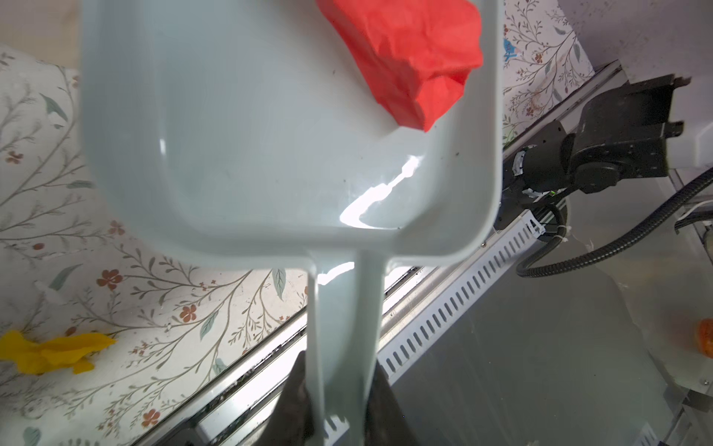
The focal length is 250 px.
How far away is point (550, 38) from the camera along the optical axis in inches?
16.52

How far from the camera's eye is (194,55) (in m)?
0.07

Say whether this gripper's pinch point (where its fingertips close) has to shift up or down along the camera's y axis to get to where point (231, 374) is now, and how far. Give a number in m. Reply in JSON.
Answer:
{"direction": "down", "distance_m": 0.097}

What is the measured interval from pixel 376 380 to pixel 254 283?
0.721 ft

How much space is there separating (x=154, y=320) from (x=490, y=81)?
0.31 meters

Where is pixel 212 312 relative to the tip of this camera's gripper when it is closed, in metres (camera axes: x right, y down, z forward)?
(-0.126, 0.037, 0.166)

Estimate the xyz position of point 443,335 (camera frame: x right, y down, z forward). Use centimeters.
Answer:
(13.9, 13.7, 32.1)

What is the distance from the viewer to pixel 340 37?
0.261ft

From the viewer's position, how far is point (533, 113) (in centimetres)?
39.5

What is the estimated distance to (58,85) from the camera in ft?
0.80

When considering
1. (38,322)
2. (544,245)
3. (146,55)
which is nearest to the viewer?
(146,55)

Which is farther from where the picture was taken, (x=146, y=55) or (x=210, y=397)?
(x=210, y=397)

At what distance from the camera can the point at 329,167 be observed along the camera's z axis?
3.32 inches

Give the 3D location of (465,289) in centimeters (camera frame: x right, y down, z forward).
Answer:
(17.5, 8.6, 33.4)

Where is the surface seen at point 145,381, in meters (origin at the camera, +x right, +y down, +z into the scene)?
(-0.182, 0.144, 0.240)

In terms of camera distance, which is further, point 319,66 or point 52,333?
point 52,333

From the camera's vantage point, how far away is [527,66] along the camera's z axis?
40.1 cm

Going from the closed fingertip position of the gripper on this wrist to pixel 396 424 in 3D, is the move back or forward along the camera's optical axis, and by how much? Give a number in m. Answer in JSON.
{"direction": "back", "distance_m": 0.030}

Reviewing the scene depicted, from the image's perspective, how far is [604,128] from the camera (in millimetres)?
257

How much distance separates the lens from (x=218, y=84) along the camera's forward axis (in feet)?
0.24

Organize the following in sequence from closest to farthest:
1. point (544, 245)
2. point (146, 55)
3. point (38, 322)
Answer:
point (146, 55), point (38, 322), point (544, 245)

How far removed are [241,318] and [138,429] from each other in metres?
0.13

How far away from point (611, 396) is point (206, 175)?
61.3cm

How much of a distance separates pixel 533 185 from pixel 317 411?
16.00 inches

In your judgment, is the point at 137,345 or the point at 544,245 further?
the point at 544,245

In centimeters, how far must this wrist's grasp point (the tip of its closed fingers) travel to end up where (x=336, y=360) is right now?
2.4

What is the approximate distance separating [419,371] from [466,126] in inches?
11.88
